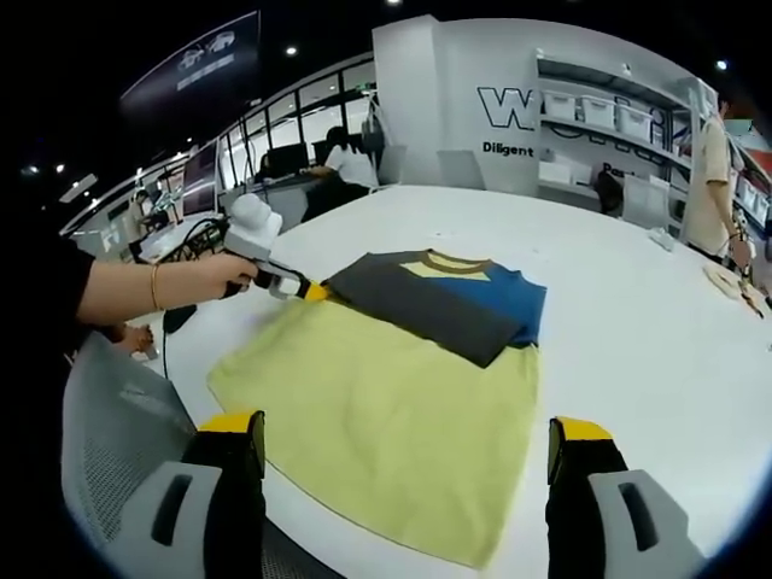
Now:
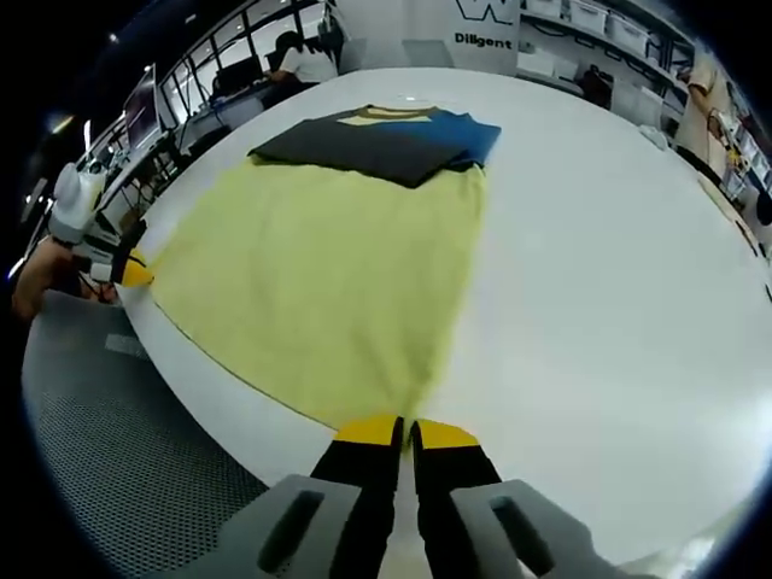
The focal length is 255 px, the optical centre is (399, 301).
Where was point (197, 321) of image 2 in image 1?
[289, 455]
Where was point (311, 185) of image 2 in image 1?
[393, 349]
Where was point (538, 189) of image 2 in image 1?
[577, 358]
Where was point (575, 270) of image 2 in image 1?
hidden
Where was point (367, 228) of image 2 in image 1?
[447, 405]
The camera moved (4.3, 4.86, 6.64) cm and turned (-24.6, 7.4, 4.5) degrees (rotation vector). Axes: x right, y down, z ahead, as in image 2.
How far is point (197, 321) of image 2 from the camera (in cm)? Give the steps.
In image 1: (289, 455)
Lens distortion: too large to triangulate
Depth by eye ≈ 16.2 cm
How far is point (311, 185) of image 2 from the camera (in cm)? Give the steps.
In image 1: (393, 349)
Lens distortion: too large to triangulate
Depth by eye ≈ 23.2 cm
